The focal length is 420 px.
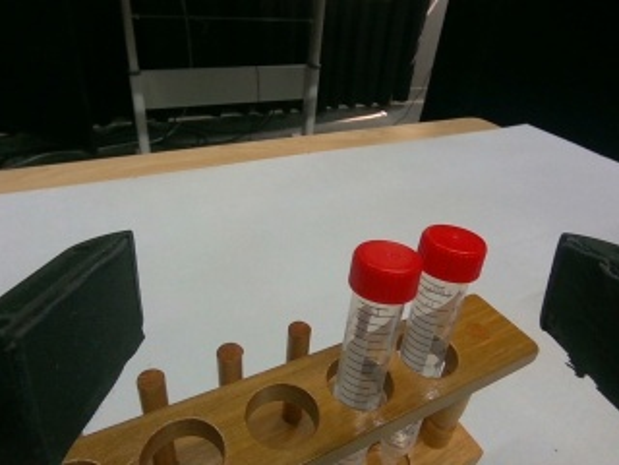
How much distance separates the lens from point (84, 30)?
178.1 centimetres

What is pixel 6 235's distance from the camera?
1.062 feet

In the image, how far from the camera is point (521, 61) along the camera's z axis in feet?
4.003

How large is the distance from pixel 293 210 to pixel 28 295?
33.7cm

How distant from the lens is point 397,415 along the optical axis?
134 mm

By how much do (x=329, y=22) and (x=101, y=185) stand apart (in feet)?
7.027

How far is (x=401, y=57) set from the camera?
2.571 metres

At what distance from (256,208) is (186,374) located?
19.0cm

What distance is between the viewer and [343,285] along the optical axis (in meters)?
0.314

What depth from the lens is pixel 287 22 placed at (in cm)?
208.4

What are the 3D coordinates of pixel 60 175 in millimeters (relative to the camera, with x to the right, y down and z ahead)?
(-266, -61, 443)

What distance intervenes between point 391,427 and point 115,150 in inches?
78.26

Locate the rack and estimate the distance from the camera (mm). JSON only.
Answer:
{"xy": [494, 340], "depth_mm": 165}

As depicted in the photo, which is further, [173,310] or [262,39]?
[262,39]

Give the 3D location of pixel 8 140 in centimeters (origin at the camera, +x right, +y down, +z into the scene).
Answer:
(-129.7, -39.6, 177.4)

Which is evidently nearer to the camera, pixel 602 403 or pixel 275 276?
pixel 602 403

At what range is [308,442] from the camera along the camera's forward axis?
123 mm

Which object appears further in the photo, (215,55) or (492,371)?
(215,55)
